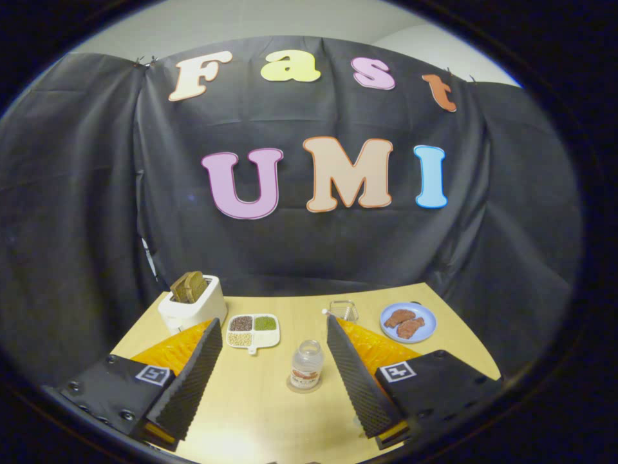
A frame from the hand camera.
Measured from the camera, the blue plate @ (408, 322) is 56.4 cm away.
The camera depth at pixel (288, 91) is 61.7 cm.
As for the white toaster @ (192, 309) and pixel (295, 303), the farther away is pixel (295, 303).
The direct distance between pixel (295, 303) and pixel (426, 290) works out to 56.1 cm.
Pixel (190, 191) has a depth from the camera of 68.7 cm.
Pixel (311, 323) lies at roughly 59.7 cm from the camera.
Pixel (396, 299) appears at a camera distance of 71.9 cm.
